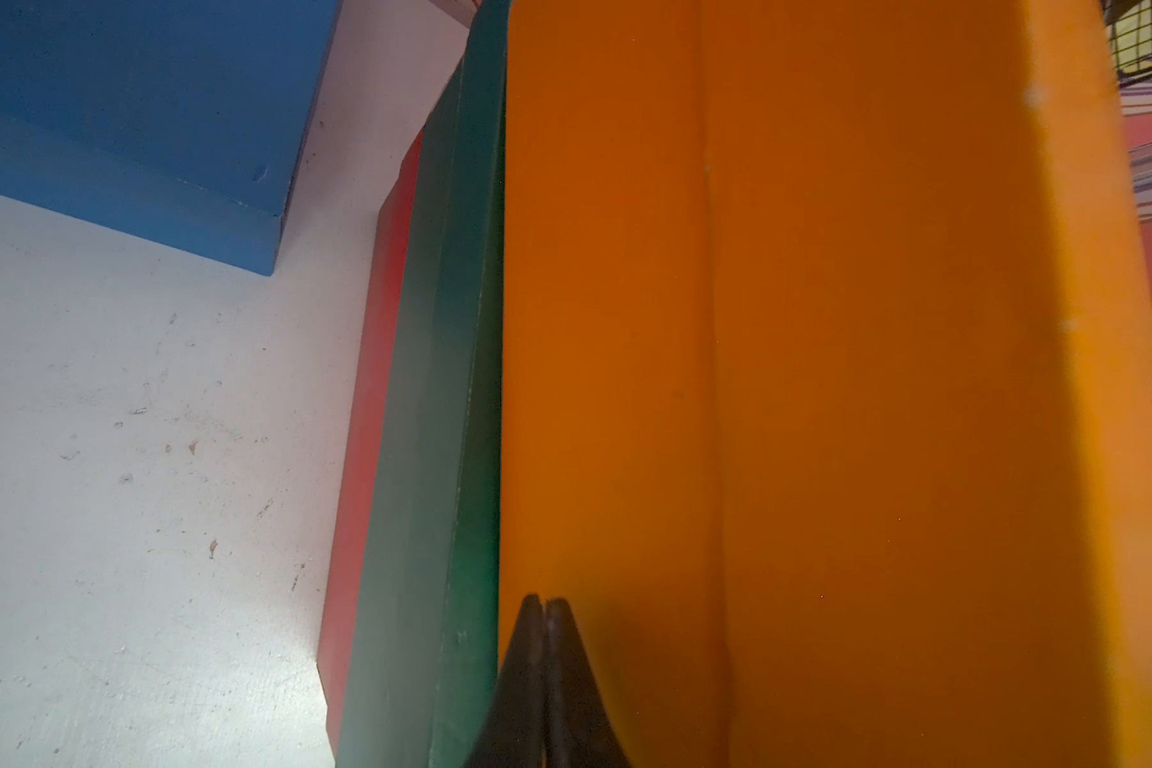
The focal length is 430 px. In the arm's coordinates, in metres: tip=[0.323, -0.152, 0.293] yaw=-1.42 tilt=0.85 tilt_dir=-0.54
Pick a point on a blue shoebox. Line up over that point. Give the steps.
Blue shoebox: pixel (123, 100)
Where the gripper would land: (467, 582)
Gap right in the image ≈ -0.108 m
Gap up in the image ≈ 0.175 m
Image right, in the arm's axes = (cos(yaw), sin(yaw)) = (cos(-1.42), sin(-1.42)) = (0.150, -0.989)
Image up, in the arm's axes = (-sin(yaw), cos(yaw)) = (0.989, 0.150)
Move = gap right × image right + gap up × image up = -0.108 × (0.150, -0.989) + 0.175 × (0.989, 0.150) = (0.157, 0.133) m
Target = tip + move = (0.323, -0.152) + (0.157, 0.133) = (0.480, -0.019) m
Length of the move = √(0.157² + 0.133²) = 0.206 m
Already lined up (within 0.02 m)? 0.206 ≥ 0.02, so no
